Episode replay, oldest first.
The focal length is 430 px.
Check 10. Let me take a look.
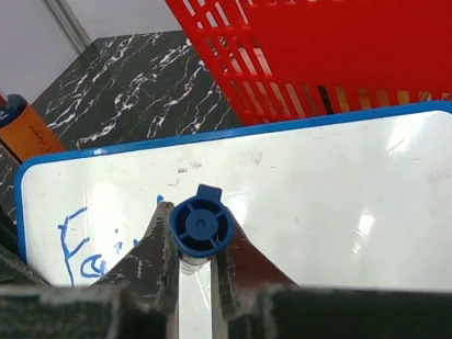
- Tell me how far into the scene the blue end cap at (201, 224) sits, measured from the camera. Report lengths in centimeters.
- 9.7 centimeters
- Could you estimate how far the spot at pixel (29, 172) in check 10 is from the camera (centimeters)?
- 30.5 centimeters
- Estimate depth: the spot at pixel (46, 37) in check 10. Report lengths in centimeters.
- 83.1 centimeters
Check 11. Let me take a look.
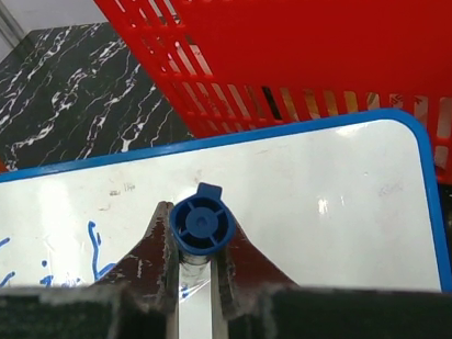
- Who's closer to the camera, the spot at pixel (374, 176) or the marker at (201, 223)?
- the marker at (201, 223)
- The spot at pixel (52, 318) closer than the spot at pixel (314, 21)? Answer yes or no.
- yes
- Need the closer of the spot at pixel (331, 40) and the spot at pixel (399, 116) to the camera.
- the spot at pixel (399, 116)
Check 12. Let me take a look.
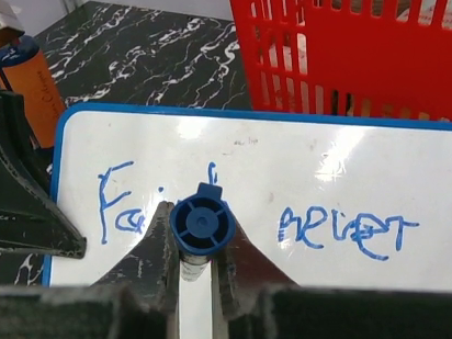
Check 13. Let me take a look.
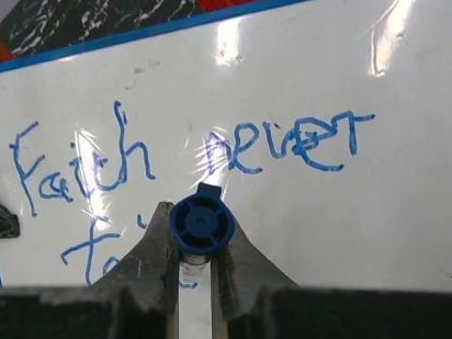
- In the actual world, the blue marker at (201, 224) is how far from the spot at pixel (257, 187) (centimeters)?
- 13.7 centimeters
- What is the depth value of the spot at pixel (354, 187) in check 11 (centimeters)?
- 22.3 centimeters
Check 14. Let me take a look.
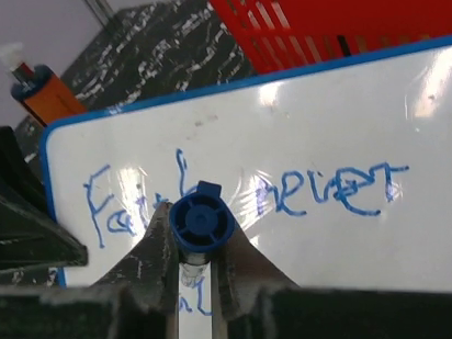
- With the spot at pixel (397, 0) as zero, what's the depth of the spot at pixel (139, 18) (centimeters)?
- 53.1 centimeters
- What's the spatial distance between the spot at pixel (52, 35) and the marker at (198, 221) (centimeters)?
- 84.0 centimeters
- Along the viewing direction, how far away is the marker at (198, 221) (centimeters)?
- 9.6 centimeters
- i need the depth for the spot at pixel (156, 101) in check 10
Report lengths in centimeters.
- 63.4 centimeters
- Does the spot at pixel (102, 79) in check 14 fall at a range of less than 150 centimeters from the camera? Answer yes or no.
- yes
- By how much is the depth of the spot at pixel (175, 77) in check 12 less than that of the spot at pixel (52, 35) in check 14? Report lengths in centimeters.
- 18.7 centimeters
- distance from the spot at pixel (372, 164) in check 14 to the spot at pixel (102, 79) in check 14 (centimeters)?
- 57.5 centimeters
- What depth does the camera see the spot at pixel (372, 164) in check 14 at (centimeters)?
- 24.8 centimeters
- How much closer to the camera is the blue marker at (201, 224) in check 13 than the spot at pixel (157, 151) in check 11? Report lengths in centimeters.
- 13.9 centimeters
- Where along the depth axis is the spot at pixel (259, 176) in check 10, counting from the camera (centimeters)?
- 26.2 centimeters
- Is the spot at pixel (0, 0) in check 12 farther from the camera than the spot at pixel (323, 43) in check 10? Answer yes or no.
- no
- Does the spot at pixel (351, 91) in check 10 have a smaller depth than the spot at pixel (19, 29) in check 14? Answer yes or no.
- yes
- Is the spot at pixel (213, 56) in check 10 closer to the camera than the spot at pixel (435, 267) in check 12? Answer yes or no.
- no
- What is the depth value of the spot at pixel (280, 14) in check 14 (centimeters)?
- 35.9 centimeters
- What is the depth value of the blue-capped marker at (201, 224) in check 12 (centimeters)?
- 10.3 centimeters
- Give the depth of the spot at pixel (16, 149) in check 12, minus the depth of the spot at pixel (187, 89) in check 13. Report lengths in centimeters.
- 5.8 centimeters
